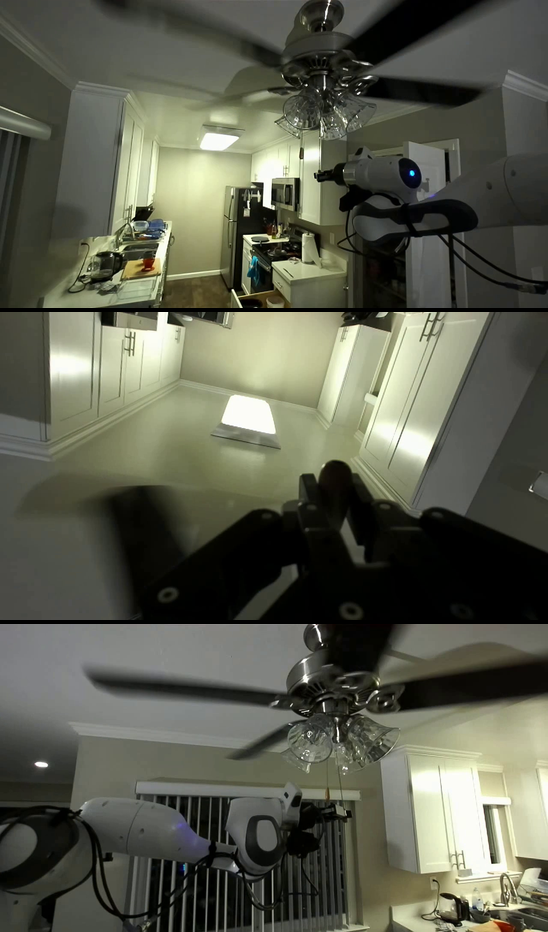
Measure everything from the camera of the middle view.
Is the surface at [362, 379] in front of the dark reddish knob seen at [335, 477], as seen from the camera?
No

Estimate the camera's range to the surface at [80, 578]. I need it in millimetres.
It's 870 millimetres away.

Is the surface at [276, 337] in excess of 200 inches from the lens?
No

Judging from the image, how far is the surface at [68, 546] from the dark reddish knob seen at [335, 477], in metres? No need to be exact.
Somewhere around 1.09 metres.

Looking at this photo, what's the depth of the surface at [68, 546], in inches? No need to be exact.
It's roughly 38 inches from the lens.

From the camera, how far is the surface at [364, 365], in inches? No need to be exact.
Depth: 139 inches.

